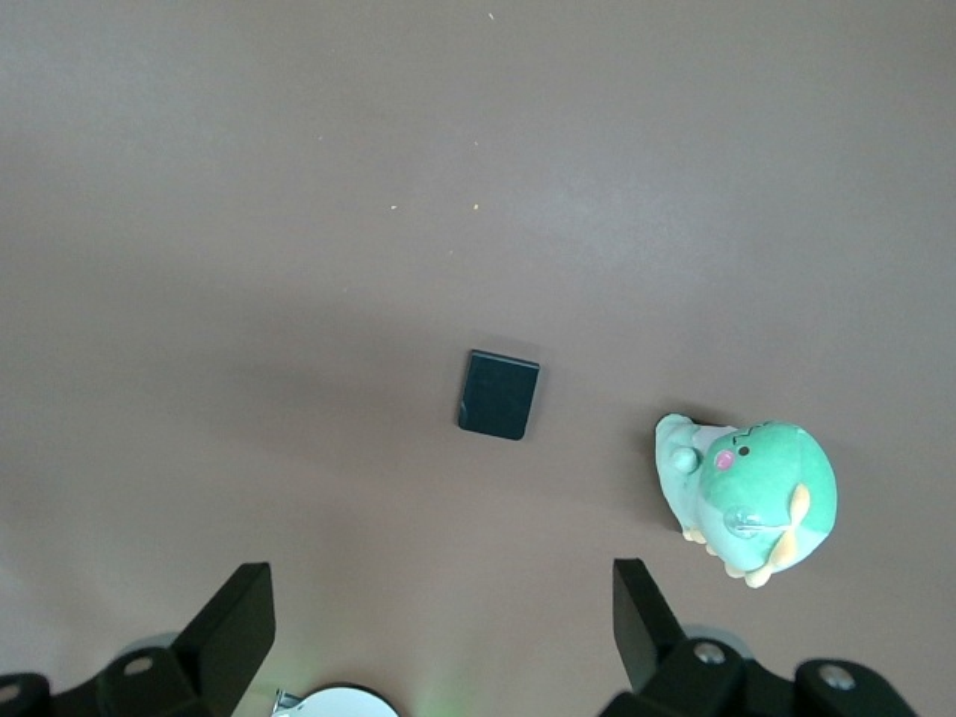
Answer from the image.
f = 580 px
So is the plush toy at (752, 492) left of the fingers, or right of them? right
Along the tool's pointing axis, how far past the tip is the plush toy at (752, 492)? 10.5 inches
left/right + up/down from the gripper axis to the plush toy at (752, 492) right 8.7 inches, then down 2.8 inches
